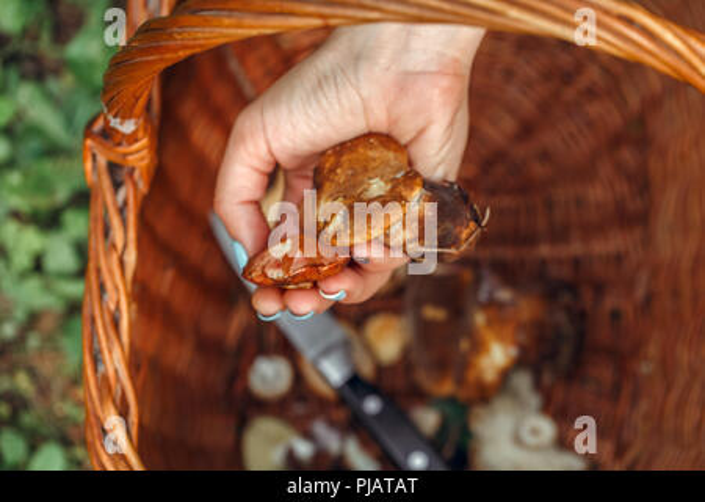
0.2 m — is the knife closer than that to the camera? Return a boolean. false
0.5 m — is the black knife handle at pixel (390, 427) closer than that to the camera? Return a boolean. true
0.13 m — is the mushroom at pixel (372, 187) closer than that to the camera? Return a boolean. false
